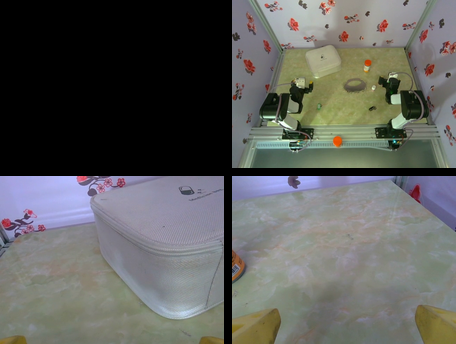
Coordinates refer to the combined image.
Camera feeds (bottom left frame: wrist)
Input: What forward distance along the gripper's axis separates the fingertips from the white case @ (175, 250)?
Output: Around 6.6 centimetres to go.
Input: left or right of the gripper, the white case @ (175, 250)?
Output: Pretty sure it's right.
